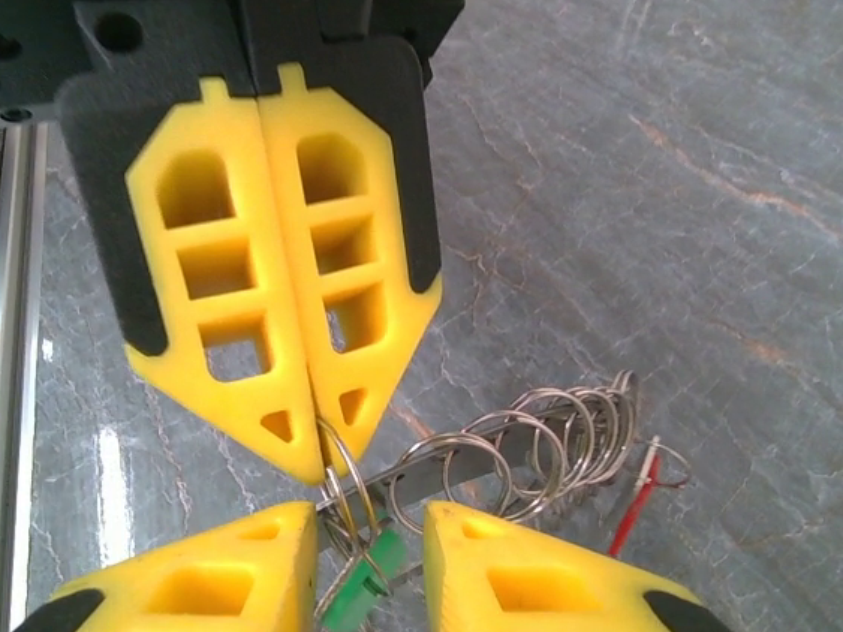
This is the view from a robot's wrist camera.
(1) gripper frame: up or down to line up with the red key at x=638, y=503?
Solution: down
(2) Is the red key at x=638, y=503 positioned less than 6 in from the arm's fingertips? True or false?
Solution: false
